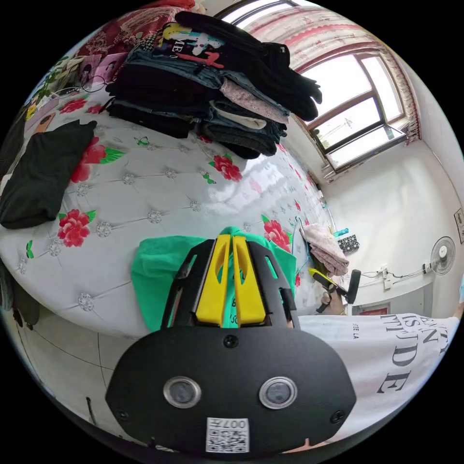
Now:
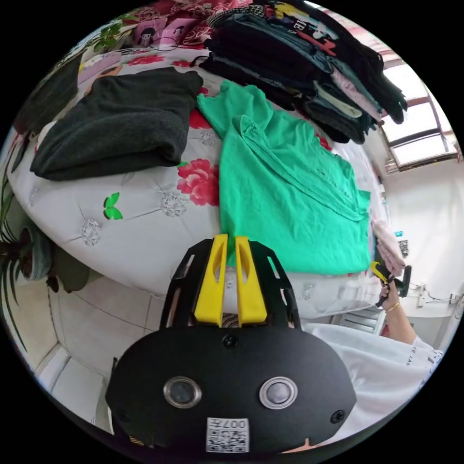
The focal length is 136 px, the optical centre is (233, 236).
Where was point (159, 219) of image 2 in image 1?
[49, 258]
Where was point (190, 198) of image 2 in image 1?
[63, 242]
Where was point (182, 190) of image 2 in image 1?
[60, 236]
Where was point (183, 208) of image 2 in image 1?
[59, 250]
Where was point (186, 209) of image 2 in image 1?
[61, 250]
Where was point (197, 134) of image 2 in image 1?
[76, 188]
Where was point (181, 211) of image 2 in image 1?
[58, 252]
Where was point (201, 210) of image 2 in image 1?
[69, 250]
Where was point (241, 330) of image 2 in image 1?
on the gripper
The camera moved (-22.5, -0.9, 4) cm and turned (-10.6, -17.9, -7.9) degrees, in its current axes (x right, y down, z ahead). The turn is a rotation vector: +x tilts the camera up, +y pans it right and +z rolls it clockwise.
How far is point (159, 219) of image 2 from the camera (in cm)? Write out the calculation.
Same point in image 1: (49, 258)
Lens distortion: too large to triangulate
Estimated depth ≈ 17.4 cm
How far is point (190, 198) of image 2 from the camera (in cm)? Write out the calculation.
Same point in image 1: (63, 242)
Lens distortion: too large to triangulate
Estimated depth ≈ 19.6 cm
